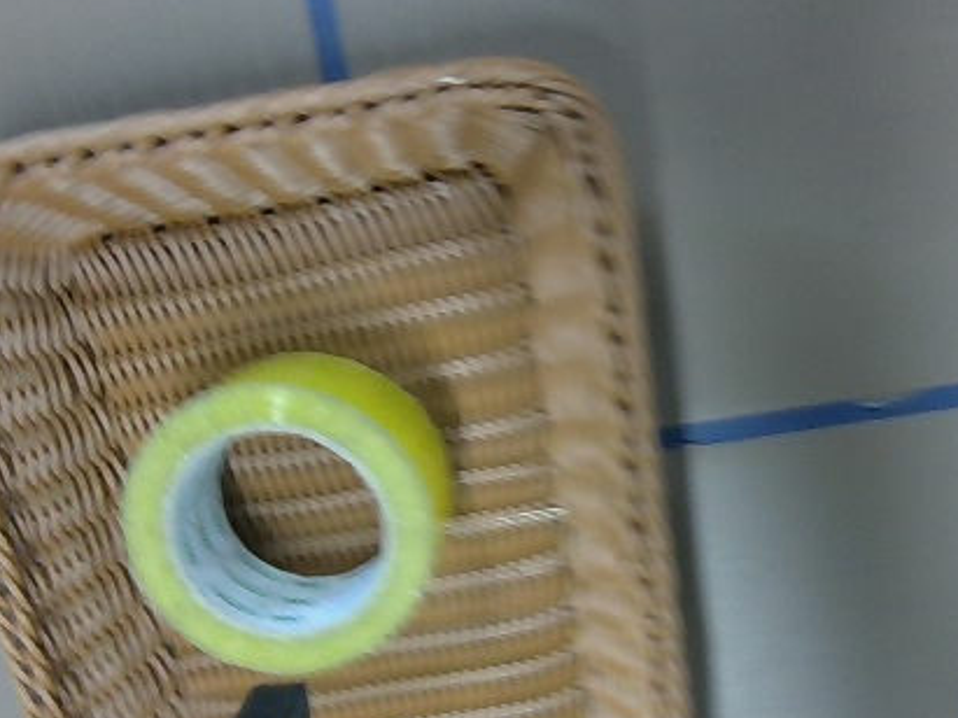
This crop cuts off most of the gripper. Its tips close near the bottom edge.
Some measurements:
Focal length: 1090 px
- By how much, and which way, is the tape near (x=262, y=616) off to the side of the gripper? I need it in centimetres.
- left by 12.7 cm
- Ignoring left-right and up-down, how far ahead of the fingers along the gripper's pointing direction is the tape near (x=262, y=616)? I need it in centimetres.
- approximately 23.4 cm
